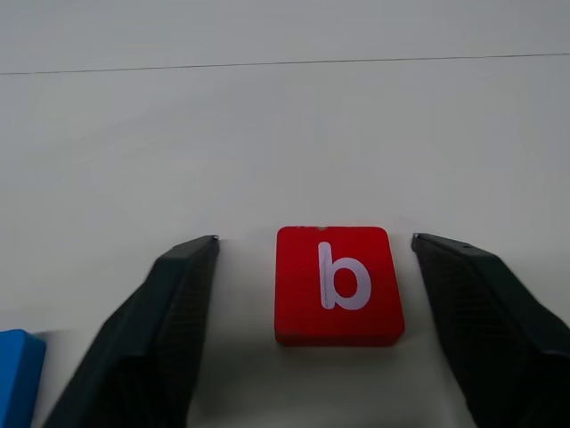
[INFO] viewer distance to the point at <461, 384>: 7.5cm
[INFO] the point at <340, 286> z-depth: 9.8cm
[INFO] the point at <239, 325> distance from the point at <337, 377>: 3.2cm
